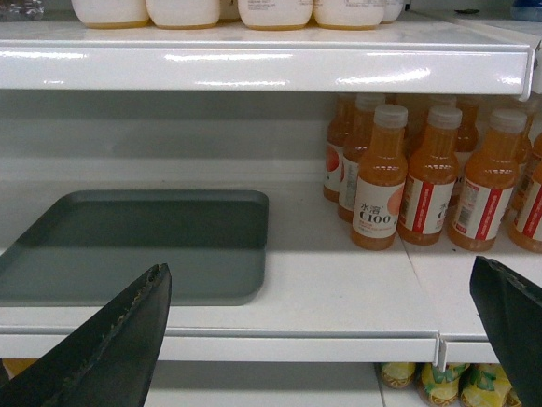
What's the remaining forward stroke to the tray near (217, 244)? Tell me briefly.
Roughly 338 mm ahead of the tips.
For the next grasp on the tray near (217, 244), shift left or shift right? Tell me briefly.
Should be left.
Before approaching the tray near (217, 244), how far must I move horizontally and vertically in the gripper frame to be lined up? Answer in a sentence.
It's 112 mm left and 259 mm down.
